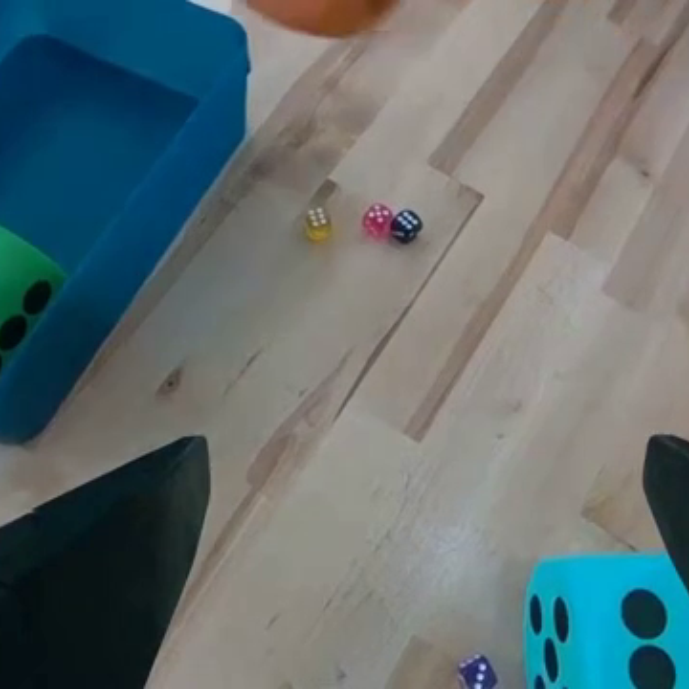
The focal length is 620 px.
To slide the teal die at (619, 638) toward the centre of the photo, which side of it should you push on, left or right?
Options: left | right
right

Where would the teal die at (619, 638) land, bottom or top, once the image is given a quarter-turn clockwise?
Options: bottom | top
bottom

If something struck the blue tray at (48, 111) on its left as seen in the photo, would the blue tray at (48, 111) move toward the edge or the middle of the frame?
Options: the edge | the middle
the middle

